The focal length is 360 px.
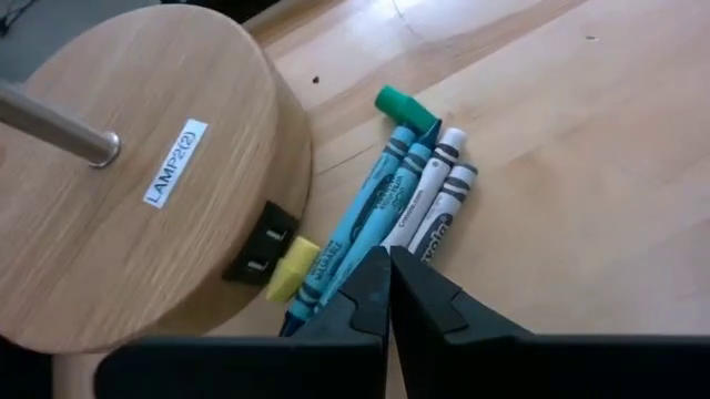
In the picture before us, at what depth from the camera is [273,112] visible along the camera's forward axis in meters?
0.12

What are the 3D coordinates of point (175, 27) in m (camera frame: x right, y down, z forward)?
(-0.070, -0.068, 0.138)

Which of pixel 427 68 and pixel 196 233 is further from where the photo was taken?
pixel 427 68

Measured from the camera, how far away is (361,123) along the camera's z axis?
142 millimetres

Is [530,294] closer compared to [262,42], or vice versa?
[530,294]

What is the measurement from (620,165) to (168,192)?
5.60 inches

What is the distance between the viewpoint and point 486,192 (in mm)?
120

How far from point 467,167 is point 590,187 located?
0.04 metres

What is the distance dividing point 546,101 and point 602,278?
2.44 inches

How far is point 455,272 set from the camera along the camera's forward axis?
0.11 m

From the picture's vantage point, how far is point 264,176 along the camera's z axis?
111mm

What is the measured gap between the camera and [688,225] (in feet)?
0.33

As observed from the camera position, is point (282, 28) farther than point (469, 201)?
Yes

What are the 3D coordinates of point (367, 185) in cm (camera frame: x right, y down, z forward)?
(0.4, -0.6, 12.5)

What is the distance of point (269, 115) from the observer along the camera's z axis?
116 mm

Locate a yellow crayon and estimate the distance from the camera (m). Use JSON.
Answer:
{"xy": [294, 266], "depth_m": 0.122}

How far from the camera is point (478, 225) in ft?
0.38

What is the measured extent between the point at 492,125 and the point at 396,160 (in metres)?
0.04
